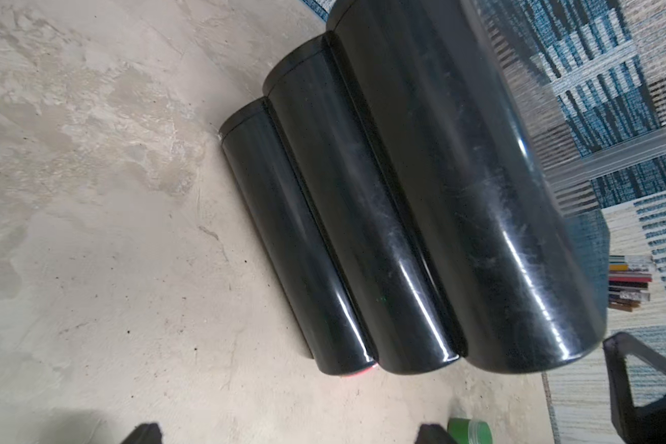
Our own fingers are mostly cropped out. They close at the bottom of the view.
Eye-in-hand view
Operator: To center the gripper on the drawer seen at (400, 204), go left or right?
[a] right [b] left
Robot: a
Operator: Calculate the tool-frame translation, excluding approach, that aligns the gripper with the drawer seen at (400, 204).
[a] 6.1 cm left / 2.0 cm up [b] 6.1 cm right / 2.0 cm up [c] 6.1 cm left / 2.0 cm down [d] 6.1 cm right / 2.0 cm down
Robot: b
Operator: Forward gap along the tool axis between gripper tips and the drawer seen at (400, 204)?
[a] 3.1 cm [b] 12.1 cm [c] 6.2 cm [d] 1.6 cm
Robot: b
